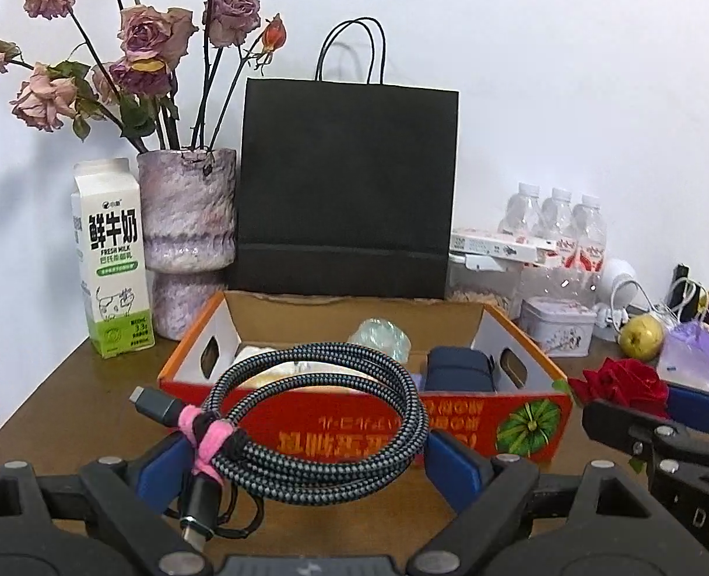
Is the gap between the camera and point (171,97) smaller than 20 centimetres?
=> no
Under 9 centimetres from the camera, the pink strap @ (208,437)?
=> no
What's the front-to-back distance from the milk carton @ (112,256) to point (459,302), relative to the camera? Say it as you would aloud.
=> eight centimetres
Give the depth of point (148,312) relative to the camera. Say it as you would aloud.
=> forty-eight centimetres
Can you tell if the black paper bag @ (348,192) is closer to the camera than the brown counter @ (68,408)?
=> no
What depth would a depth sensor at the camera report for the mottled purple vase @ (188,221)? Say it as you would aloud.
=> forty-seven centimetres
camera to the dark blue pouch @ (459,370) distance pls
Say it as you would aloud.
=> forty-two centimetres
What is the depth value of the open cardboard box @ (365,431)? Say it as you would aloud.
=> thirty centimetres
